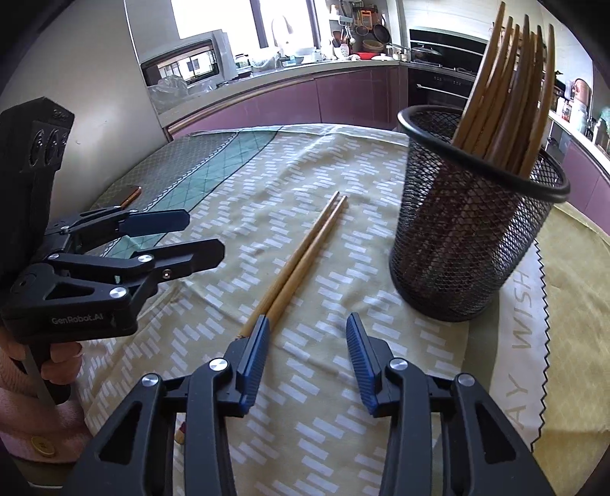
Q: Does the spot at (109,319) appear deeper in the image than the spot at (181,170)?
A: no
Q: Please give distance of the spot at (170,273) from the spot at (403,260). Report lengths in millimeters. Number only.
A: 127
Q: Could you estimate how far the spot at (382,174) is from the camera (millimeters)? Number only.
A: 223
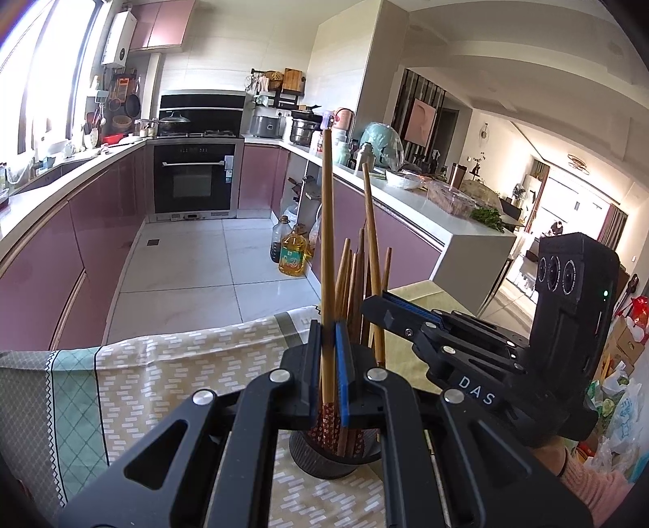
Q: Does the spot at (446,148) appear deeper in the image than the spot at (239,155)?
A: yes
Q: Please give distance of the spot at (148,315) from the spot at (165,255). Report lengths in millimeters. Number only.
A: 616
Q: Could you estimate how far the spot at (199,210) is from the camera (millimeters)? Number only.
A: 2116
